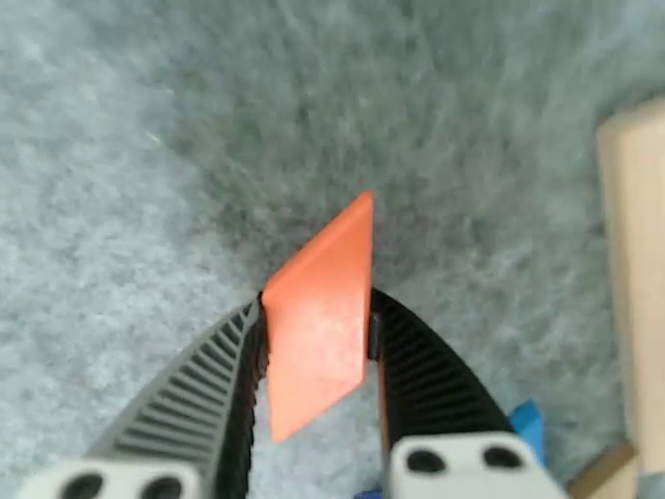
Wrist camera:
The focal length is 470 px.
Say how far the surface at column 434, row 28 is from the surface at column 246, row 303. Round it. Answer in a sentence. Answer: A string stretched from the surface at column 434, row 28 to the surface at column 246, row 303 would measure 8 cm.
The surface at column 388, row 374 — depth? Round it. Answer in a sentence. Answer: The estimated depth of the surface at column 388, row 374 from the camera is 10 cm.
Give me the depth of the surface at column 246, row 303. Round it. Answer in a sentence. Answer: The camera is separated from the surface at column 246, row 303 by 13 cm.
Would you say the surface at column 264, row 353 is behind the surface at column 396, row 414, depth-wise, from the camera's view? (Y/N) Answer: Y.
What's the range from the camera to the surface at column 503, row 125? Round it. Answer in a sentence. Answer: The z-distance from the camera to the surface at column 503, row 125 is 11 cm.
Can you tell how far the surface at column 434, row 28 is from the camera? Round it. Answer in a sentence. Answer: The camera sees the surface at column 434, row 28 at a depth of 10 cm.
